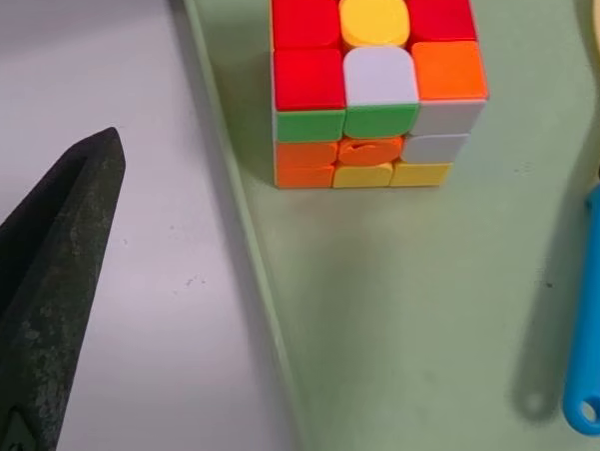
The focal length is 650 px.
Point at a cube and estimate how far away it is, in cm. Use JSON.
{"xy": [379, 87], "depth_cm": 16.5}
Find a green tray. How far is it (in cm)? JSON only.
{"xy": [419, 277], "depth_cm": 20.3}
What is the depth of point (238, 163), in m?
0.217
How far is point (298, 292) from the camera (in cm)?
20.1
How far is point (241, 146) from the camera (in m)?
0.220
